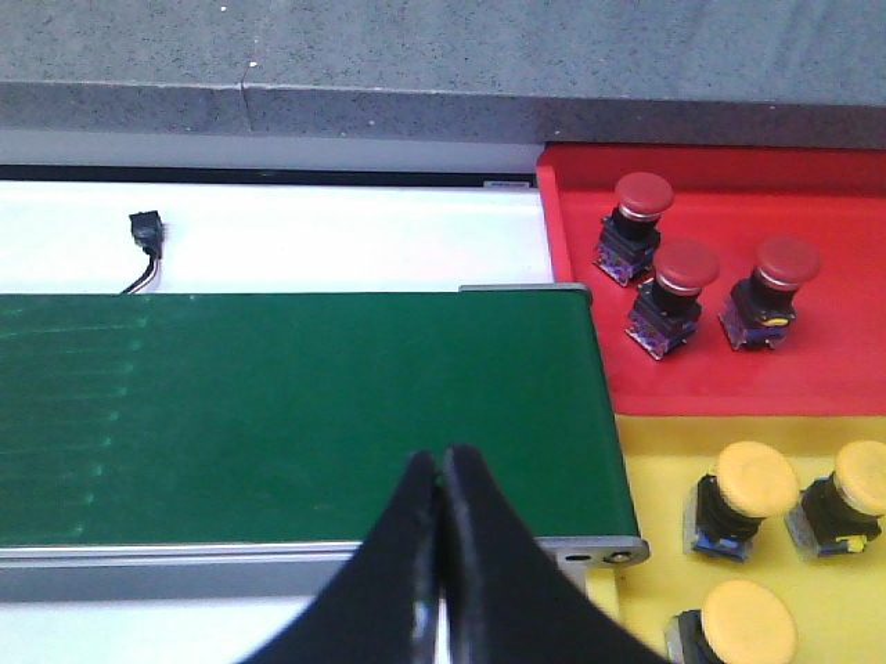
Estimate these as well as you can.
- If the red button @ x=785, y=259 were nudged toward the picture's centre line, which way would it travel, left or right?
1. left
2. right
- 1. left
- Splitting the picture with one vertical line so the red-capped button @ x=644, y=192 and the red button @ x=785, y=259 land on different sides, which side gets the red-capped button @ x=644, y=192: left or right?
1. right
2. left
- 2. left
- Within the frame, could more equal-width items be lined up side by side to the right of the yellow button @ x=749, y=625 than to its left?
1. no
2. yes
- 1. no
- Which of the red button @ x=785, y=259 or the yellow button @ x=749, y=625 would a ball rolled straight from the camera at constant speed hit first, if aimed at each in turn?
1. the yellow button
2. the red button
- 1. the yellow button
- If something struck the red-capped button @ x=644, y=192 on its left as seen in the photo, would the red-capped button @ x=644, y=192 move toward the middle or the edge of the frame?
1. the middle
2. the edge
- 2. the edge
